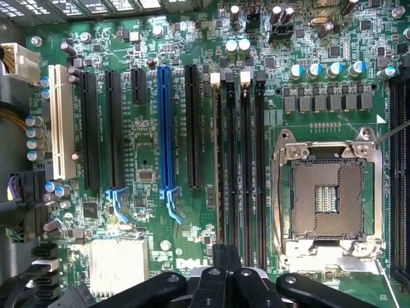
- what depth is the spot at pixel (49, 266) at
No need to be exact.
- 199 millimeters.
- What distance is the open processor socket @ (328, 196) from the camera at? No need to be exact.
- 184 millimeters.
- what is distance of the spot at pixel (71, 221) to the camera
No need to be exact.
- 206 millimeters.
